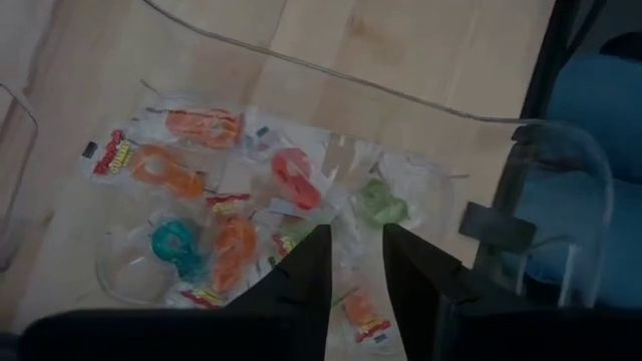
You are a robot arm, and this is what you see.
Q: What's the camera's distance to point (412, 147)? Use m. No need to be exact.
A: Roughly 0.24m from the viewpoint.
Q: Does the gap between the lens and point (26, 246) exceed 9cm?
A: Yes
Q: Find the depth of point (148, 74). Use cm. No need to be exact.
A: Point (148, 74) sits about 22cm away.
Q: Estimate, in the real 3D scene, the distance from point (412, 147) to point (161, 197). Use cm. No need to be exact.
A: Close to 18cm.
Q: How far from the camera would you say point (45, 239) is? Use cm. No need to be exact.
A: About 21cm from the camera.
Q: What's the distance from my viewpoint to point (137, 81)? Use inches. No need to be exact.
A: Maybe 8in.
